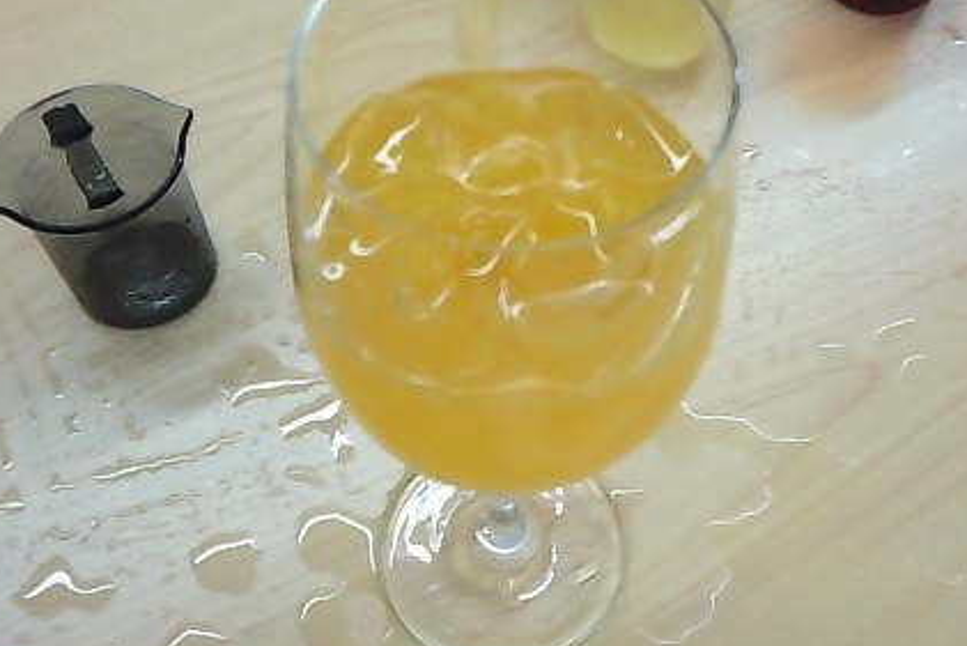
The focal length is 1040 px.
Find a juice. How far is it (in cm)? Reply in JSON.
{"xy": [511, 286], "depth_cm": 16.0}
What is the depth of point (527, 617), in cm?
30.8
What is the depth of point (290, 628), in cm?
30.7
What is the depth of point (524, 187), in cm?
18.1
